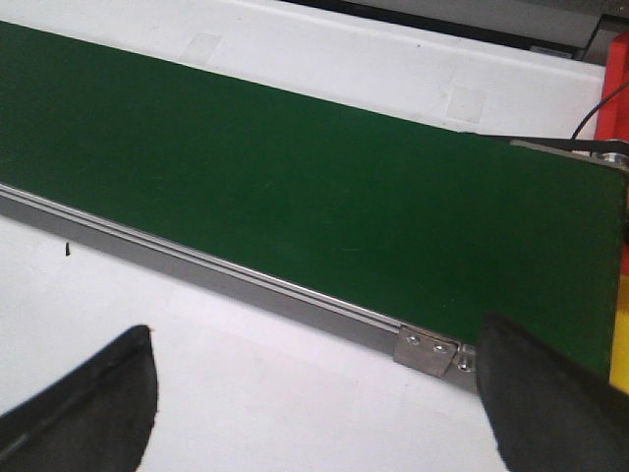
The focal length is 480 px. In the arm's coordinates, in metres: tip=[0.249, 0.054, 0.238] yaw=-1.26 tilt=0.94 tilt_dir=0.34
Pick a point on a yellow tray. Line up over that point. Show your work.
Yellow tray: at (621, 344)
Where the gripper would land: (336, 457)
Gap right in the picture ≈ 0.196 m
Gap up in the picture ≈ 0.076 m
Picture right, in the arm's axes = (cos(yaw), sin(yaw)) = (cos(-1.26), sin(-1.26)) = (0.306, -0.952)
Picture up, in the arm's axes = (-sin(yaw), cos(yaw)) = (0.952, 0.306)
Move = gap right × picture right + gap up × picture up = 0.196 × (0.306, -0.952) + 0.076 × (0.952, 0.306) = (0.132, -0.163) m
Target = tip + move = (0.249, 0.054) + (0.132, -0.163) = (0.381, -0.109) m
Distance to move = √(0.132² + (-0.163)²) = 0.210 m
Lined up before the move (within 0.02 m)? 0.210 ≥ 0.02, so no
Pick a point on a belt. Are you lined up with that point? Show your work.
Belt: at (296, 188)
Where the gripper would land: (336, 457)
Gap right in the picture ≈ -0.021 m
Gap up in the picture ≈ 0.164 m
Picture right, in the arm's axes = (cos(yaw), sin(yaw)) = (cos(-1.26), sin(-1.26)) = (0.306, -0.952)
Picture up, in the arm's axes = (-sin(yaw), cos(yaw)) = (0.952, 0.306)
Move = gap right × picture right + gap up × picture up = -0.021 × (0.306, -0.952) + 0.164 × (0.952, 0.306) = (0.150, 0.070) m
Target = tip + move = (0.249, 0.054) + (0.150, 0.070) = (0.399, 0.124) m
Distance to move = √(0.150² + 0.070²) = 0.166 m
Lined up (within 0.02 m)? 0.166 ≥ 0.02, so no
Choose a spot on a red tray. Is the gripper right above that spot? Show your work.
Red tray: at (618, 69)
Where the gripper would land: (336, 457)
Gap right in the picture ≈ 0.251 m
Gap up in the picture ≈ 0.300 m
Picture right, in the arm's axes = (cos(yaw), sin(yaw)) = (cos(-1.26), sin(-1.26)) = (0.306, -0.952)
Picture up, in the arm's axes = (-sin(yaw), cos(yaw)) = (0.952, 0.306)
Move = gap right × picture right + gap up × picture up = 0.251 × (0.306, -0.952) + 0.300 × (0.952, 0.306) = (0.362, -0.147) m
Target = tip + move = (0.249, 0.054) + (0.362, -0.147) = (0.611, -0.093) m
Distance to move = √(0.362² + (-0.147)²) = 0.391 m
Lined up (within 0.02 m)? 0.391 ≥ 0.02, so no
